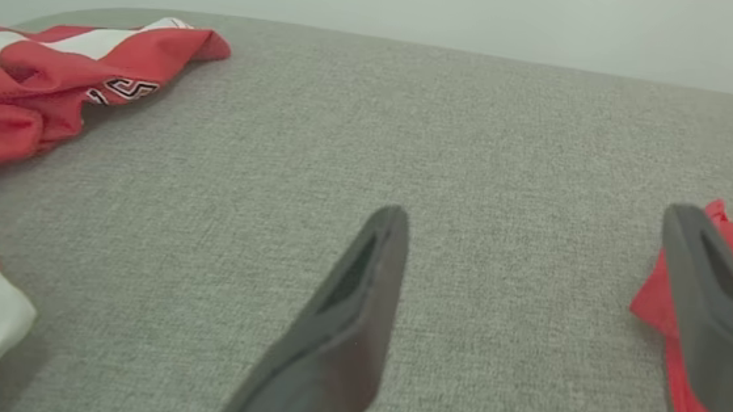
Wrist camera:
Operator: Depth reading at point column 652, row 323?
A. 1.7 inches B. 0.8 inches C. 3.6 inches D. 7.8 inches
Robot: D
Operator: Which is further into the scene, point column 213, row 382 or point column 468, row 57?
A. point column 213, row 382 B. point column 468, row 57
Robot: B
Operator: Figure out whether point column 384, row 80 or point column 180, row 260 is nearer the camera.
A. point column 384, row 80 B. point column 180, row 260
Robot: B
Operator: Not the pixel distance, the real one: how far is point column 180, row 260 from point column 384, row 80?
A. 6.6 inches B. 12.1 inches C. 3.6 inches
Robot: A
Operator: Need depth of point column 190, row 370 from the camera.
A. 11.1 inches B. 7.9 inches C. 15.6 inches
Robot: B
